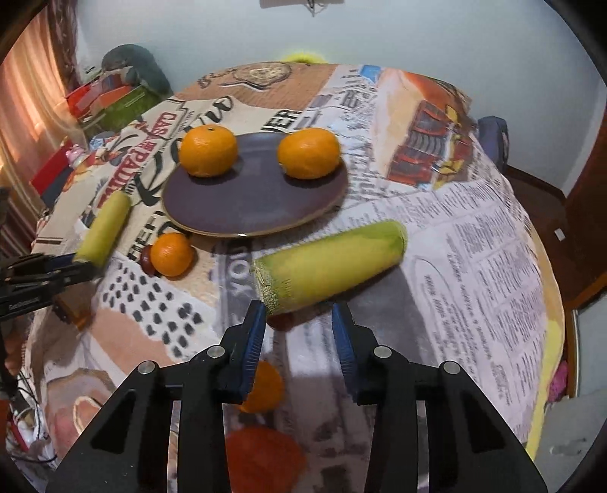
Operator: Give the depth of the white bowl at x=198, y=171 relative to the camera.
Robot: Not in view
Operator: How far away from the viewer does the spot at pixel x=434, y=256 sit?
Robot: 16.9 cm
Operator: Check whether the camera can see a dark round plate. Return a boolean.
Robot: True
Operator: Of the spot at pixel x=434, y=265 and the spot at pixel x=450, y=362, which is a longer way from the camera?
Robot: The spot at pixel x=434, y=265
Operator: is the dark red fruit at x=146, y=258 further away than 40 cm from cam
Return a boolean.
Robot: False
